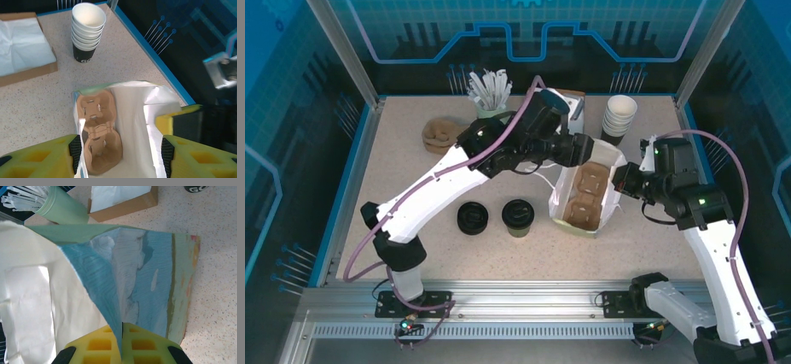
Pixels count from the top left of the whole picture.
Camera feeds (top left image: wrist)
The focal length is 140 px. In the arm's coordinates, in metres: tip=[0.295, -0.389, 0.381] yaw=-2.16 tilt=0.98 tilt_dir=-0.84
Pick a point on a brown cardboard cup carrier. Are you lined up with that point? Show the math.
Brown cardboard cup carrier: pixel (98, 130)
Spot straight below the gripper: (75, 156)
Error right in the picture ≈ 0.042 m
Error up in the picture ≈ 0.058 m
Picture right, in the arm's axes = (cos(yaw), sin(yaw)) = (cos(-2.16), sin(-2.16)) = (-0.556, -0.831)
Picture up, in the arm's axes = (-sin(yaw), cos(yaw)) = (0.831, -0.556)
Move = error right × picture right + error up × picture up = 0.042 × (-0.556, -0.831) + 0.058 × (0.831, -0.556) = (0.025, -0.067) m
Goal = tip + move = (0.295, -0.389) + (0.025, -0.067) = (0.320, -0.456) m
Distance to move = √(0.025² + (-0.067)²) = 0.072 m
Lined up (within 0.02 m)? 0.072 ≥ 0.02, so no
